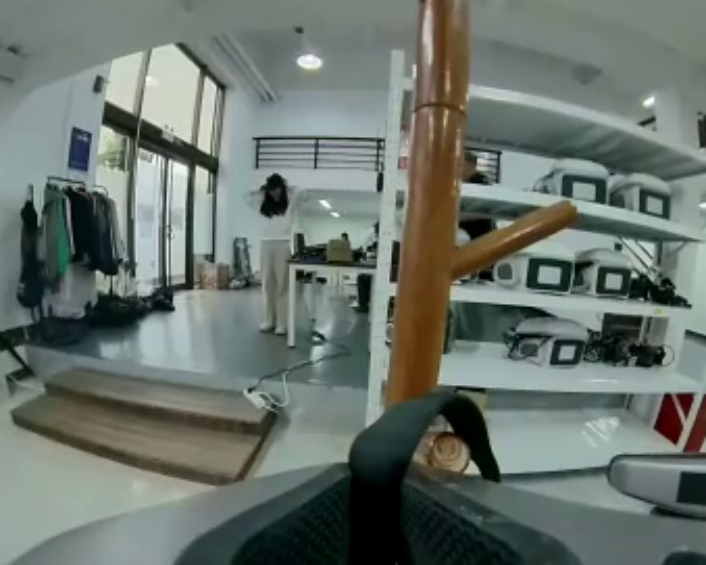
Could you estimate how much farther the surface at x=636, y=438 is from the camera than the coat rack @ x=425, y=159? [feet]
The gap is 4.1 feet.
Find the depth of the surface at x=411, y=374. [feet]
Depth: 0.6 feet.
what depth is the surface at x=361, y=320 at
[feet]
Looks like 12.4 feet.
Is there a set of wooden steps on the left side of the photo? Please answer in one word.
Yes
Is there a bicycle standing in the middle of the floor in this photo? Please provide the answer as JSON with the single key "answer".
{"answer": "no"}
How far apart are the coat rack @ x=425, y=159 and the surface at x=513, y=282 in real space, point to point? [feet]
About 4.4 feet apart.
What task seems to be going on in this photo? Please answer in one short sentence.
The gripper appears to be positioned near a brown wooden post with an angled peg, possibly to hang or remove something.
